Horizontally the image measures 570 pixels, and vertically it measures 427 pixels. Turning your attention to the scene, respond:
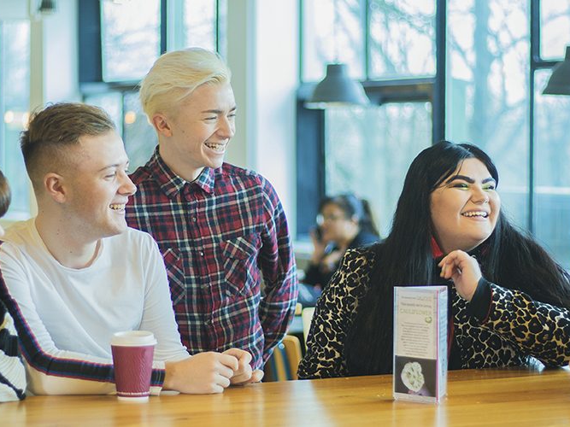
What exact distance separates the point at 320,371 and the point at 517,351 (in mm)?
548

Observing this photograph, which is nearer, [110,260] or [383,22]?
[110,260]

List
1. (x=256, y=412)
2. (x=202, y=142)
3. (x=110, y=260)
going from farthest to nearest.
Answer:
1. (x=202, y=142)
2. (x=110, y=260)
3. (x=256, y=412)

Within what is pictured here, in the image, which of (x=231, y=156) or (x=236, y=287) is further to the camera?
(x=231, y=156)

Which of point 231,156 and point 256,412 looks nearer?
point 256,412

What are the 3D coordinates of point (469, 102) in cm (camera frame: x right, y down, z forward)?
(133, -80, 701)

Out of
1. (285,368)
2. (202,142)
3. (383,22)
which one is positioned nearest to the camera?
(202,142)

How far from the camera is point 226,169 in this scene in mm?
3074

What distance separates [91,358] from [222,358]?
30cm

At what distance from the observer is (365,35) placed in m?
7.82

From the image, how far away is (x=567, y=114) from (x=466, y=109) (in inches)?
32.7

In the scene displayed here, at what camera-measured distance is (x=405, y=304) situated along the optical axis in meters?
2.13

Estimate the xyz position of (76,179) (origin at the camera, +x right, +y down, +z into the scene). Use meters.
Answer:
(-0.51, -0.08, 2.37)

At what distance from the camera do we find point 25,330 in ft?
7.04

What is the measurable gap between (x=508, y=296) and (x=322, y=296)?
51cm

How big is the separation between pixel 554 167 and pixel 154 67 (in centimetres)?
422

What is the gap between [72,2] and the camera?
10.9 m

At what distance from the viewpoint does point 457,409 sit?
6.89ft

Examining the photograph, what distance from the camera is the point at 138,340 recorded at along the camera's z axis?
6.76 ft

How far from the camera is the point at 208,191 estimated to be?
2.97 metres

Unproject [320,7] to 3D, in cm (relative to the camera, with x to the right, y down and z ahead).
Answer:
(30, -174, 821)

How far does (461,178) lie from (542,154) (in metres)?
4.18

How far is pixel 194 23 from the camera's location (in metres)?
9.20
